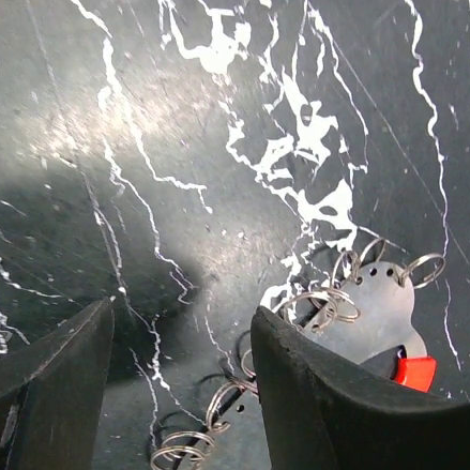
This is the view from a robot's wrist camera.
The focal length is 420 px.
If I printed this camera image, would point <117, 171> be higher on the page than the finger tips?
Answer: yes
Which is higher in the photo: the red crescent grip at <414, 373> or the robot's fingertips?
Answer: the robot's fingertips
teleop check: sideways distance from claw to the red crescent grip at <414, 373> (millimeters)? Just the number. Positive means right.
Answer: 118
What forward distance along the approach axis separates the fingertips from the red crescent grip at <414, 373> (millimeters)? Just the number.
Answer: 11
